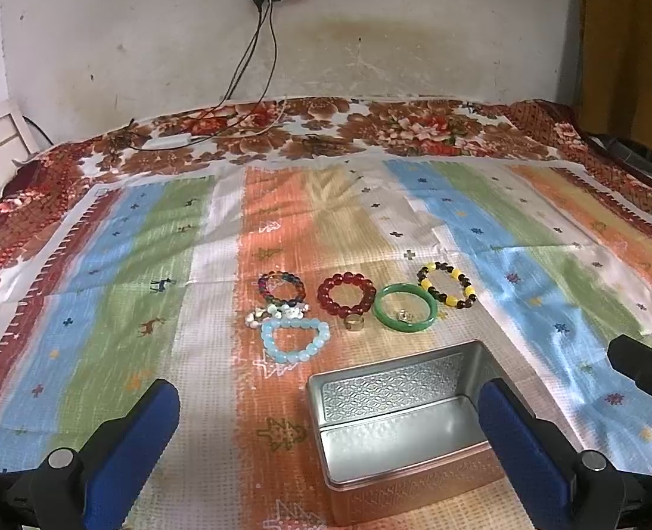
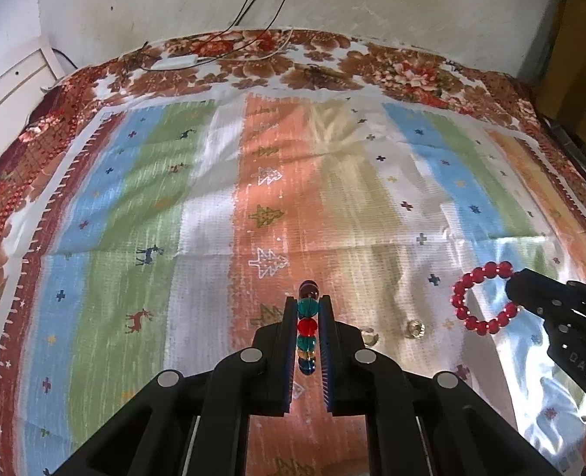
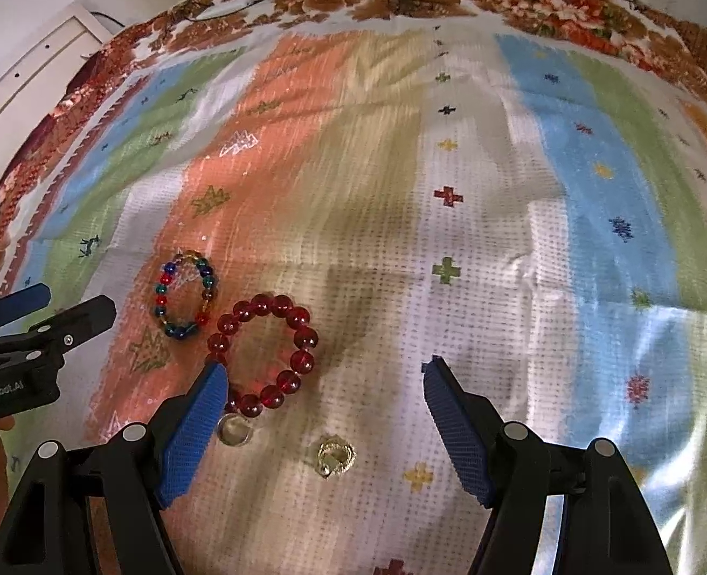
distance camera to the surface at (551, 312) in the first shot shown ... 396 mm
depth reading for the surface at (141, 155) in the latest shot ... 319 mm
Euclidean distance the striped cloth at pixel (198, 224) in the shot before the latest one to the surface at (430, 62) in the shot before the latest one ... 952 mm
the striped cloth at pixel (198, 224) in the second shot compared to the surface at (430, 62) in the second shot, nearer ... the striped cloth at pixel (198, 224) in the second shot
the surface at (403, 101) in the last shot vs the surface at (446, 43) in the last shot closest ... the surface at (403, 101) in the last shot
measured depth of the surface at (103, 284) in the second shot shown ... 252 mm
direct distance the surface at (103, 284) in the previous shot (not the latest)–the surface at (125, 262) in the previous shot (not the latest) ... 40 mm
